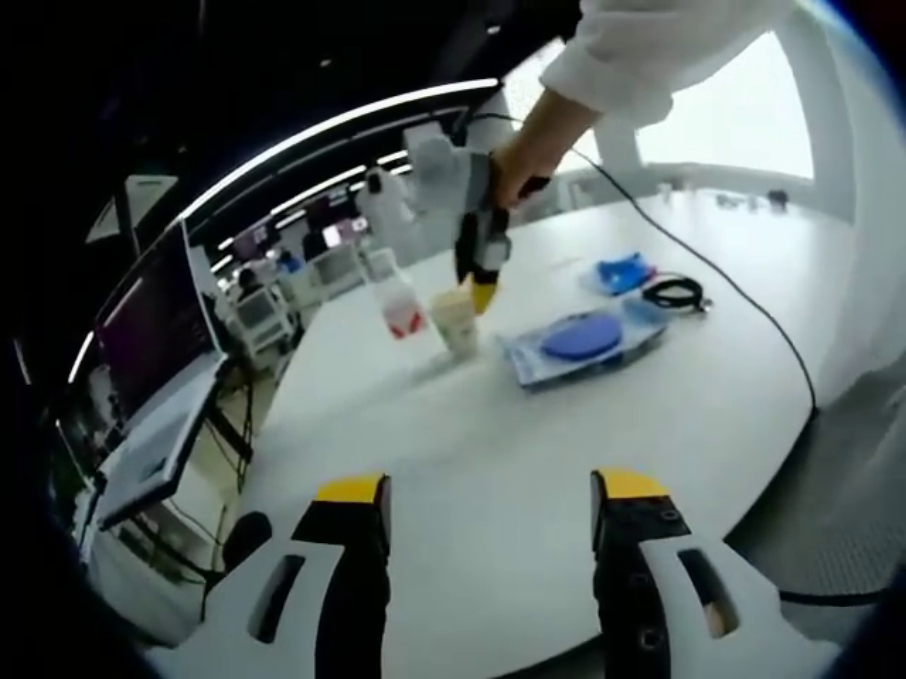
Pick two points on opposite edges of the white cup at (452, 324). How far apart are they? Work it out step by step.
True size: about 5.2 cm
Edges: (437, 327), (475, 321)
Size in pixels = sqrt((475 - 437)^2 + (327 - 321)^2) = 38 px
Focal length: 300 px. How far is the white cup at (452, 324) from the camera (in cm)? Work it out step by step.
Depth = focal length * true size / size in pixels = 300 * 5.2 / 38 = 41.1 cm
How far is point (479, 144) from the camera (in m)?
4.812
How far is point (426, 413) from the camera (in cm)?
34.3
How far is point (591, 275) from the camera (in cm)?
55.8
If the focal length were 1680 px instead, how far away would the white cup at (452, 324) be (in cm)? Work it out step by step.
Depth = focal length * true size / size in pixels = 1680 * 5.2 / 38 = 229.9 cm
